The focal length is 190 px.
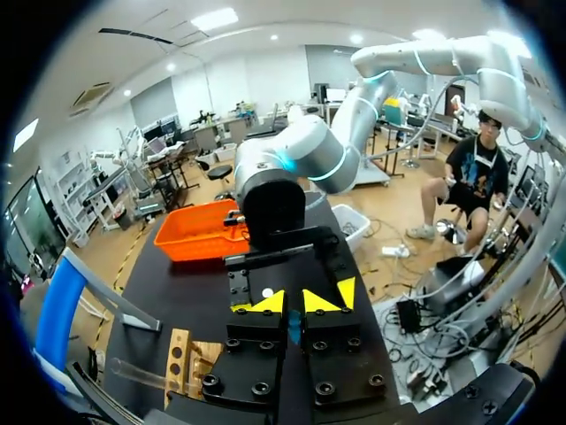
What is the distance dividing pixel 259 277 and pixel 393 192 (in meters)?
2.097

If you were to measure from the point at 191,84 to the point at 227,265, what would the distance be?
5571mm

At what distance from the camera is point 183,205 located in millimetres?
2247

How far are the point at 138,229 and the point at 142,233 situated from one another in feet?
0.631

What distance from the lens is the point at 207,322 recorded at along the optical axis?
328 millimetres

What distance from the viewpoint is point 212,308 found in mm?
356

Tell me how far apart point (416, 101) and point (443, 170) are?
2866 mm

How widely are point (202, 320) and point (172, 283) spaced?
0.158m

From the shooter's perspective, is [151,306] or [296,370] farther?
[151,306]

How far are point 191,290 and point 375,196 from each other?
2017 mm

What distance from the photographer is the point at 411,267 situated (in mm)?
1198

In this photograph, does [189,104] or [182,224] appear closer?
[182,224]

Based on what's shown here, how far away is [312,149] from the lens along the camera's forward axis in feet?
0.969

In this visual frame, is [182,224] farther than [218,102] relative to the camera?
No

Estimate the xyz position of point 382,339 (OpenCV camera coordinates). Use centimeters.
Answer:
(16.6, 21.7, 26.9)

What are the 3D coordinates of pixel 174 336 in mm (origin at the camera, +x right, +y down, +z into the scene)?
(-197, 192, 224)

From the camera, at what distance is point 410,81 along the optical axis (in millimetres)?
3628

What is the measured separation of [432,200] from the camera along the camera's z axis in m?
1.184

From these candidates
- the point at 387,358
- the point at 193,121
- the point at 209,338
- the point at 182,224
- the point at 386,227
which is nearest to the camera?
the point at 387,358

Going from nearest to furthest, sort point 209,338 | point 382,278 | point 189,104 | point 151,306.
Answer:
point 209,338
point 151,306
point 382,278
point 189,104

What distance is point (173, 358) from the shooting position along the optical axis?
194 millimetres

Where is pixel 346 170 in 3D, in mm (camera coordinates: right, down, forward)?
(102, -98, 341)

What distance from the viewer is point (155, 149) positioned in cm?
179.5
